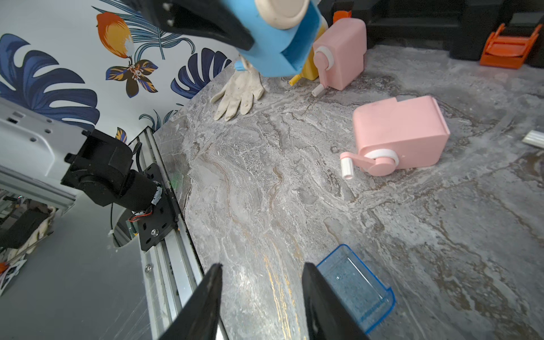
In end-effector terms, how much left/right and up/down until the tool tip points at the blue tray at <369, 301>?
Right: 9.8 cm, down: 9.7 cm.

Distance of the pink pencil sharpener at <401, 131> from the lens?
Approximately 19.4 cm.

Is the gripper going to be short of the white glove at <242, 86> even after moving 100 cm in the direction it points? Yes or no?
No.

